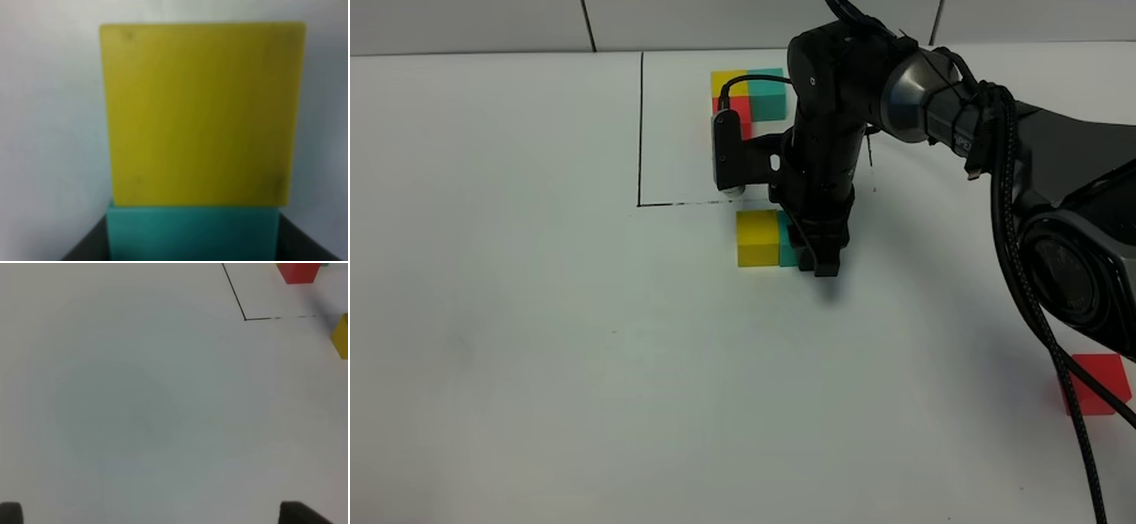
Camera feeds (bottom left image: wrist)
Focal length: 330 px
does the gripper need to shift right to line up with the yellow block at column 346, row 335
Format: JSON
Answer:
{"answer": true}
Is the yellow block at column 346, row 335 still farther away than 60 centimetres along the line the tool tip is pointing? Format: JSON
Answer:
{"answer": false}
